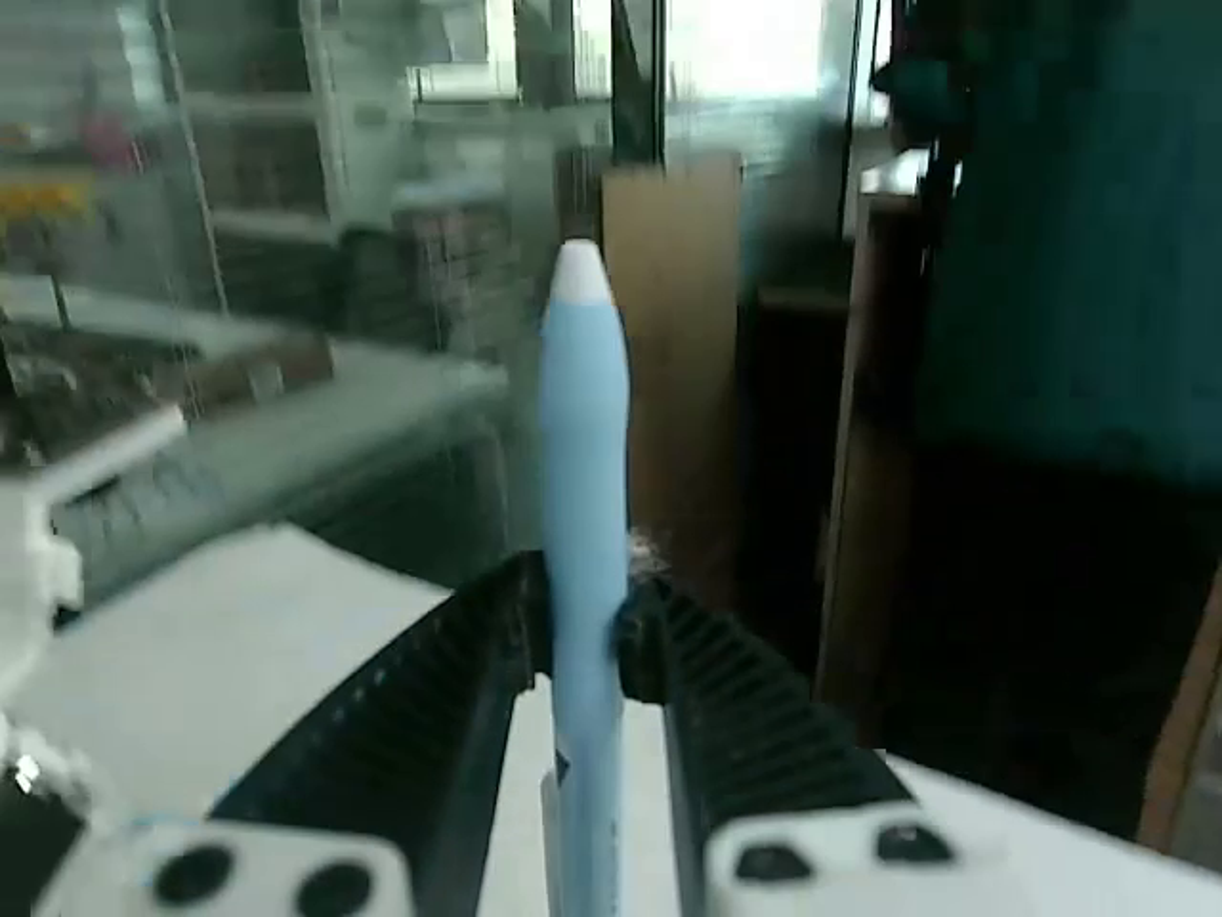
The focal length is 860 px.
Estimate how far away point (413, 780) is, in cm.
8.6
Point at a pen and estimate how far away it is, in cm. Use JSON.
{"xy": [583, 480], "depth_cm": 12.1}
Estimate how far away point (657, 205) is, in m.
1.271
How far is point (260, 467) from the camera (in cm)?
87.3
